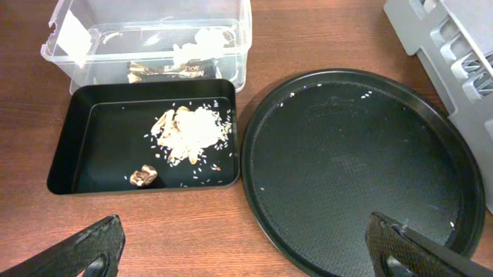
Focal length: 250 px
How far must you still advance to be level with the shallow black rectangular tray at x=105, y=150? 28.3 cm.
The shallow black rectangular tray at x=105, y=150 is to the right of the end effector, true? No.
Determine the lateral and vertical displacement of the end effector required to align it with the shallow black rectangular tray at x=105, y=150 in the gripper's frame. Left by 23.0 cm, then down by 12.1 cm.
